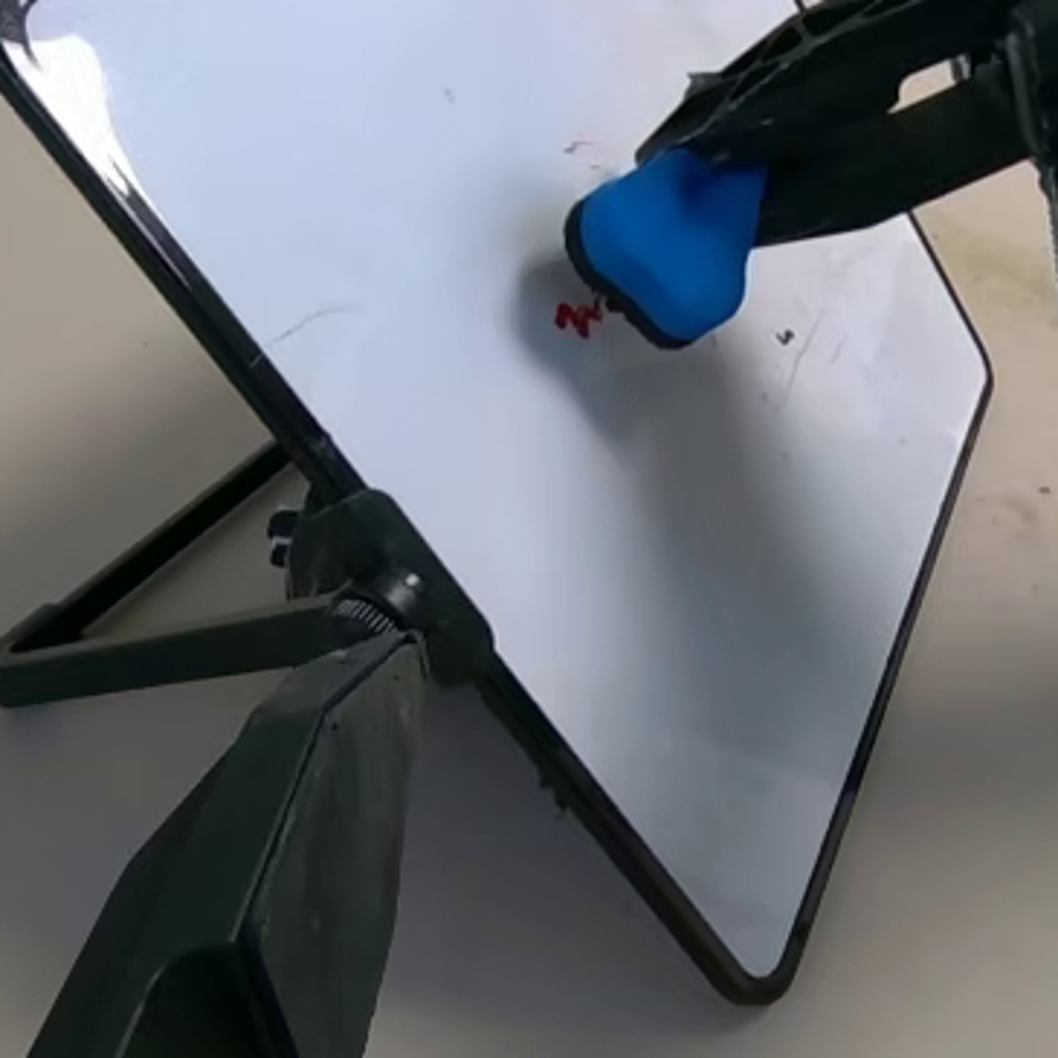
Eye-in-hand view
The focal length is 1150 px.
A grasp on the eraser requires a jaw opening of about 20 mm.
